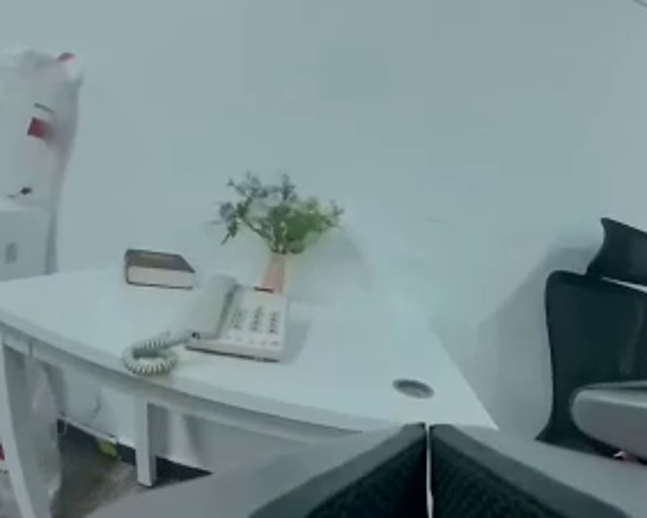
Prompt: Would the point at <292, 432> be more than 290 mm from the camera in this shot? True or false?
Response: true

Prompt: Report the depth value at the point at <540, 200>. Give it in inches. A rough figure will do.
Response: That's 36 in.

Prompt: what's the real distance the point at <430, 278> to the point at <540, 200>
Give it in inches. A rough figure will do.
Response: roughly 17 in

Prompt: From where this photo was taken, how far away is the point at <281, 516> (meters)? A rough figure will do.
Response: Maybe 0.07 m.

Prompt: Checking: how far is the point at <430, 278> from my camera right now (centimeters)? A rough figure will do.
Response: I'd estimate 99 cm.

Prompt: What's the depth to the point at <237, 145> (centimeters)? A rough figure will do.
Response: Looks like 106 cm.

